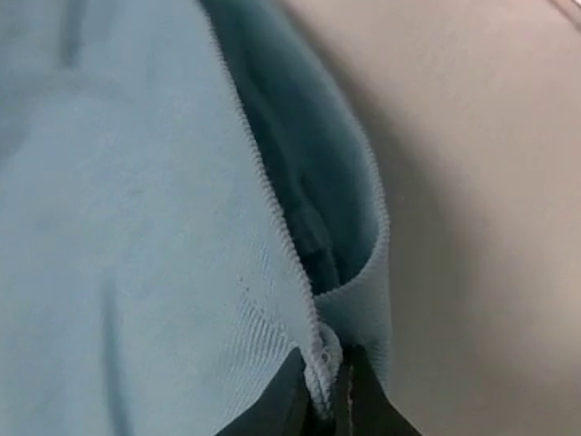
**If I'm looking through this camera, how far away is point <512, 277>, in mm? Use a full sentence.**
Measured from the camera, point <512, 277> is 157 mm away.

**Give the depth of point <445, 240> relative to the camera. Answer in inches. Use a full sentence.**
The range from the camera to point <445, 240> is 6.6 in.

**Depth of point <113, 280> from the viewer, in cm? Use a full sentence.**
Point <113, 280> sits 26.0 cm from the camera.

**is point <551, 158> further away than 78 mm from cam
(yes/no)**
yes

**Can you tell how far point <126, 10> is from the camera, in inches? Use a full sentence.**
Point <126, 10> sits 8.4 in from the camera.

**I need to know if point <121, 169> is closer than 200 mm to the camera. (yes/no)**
no

